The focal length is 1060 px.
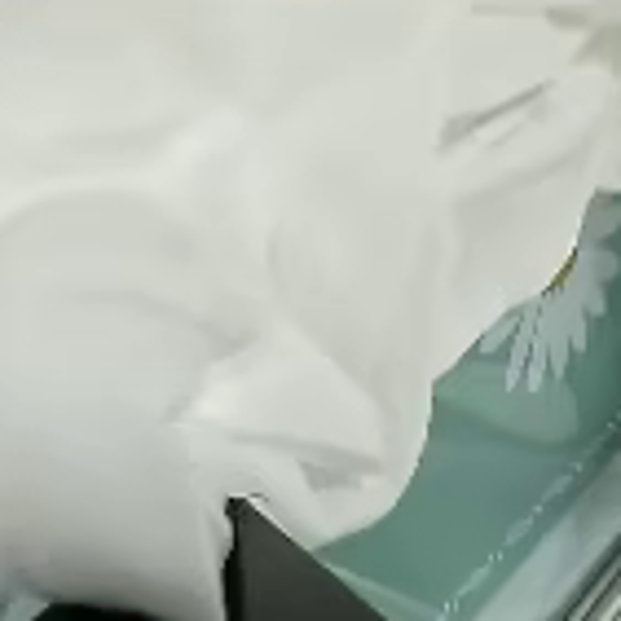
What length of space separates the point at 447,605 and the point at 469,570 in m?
0.02

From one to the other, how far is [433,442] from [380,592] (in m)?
0.06

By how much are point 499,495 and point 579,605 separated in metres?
0.12

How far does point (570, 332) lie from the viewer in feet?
1.52

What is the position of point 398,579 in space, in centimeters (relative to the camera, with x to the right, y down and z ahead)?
(3.3, 10.2, 40.0)

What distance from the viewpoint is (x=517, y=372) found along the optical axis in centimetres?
43.7

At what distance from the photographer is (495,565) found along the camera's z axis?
1.494 ft

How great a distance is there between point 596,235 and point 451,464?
0.407 ft

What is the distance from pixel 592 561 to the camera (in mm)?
530

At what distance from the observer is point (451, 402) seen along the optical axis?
403 mm

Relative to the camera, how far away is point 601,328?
484 millimetres

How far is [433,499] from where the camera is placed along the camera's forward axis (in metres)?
0.41

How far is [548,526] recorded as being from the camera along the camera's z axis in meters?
0.48

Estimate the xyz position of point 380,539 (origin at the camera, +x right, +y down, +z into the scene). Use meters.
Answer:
(0.026, 0.084, 0.387)

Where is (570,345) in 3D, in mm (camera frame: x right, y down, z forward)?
(112, 15, 466)

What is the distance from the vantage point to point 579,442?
1.614 feet

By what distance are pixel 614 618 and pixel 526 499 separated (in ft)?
0.48
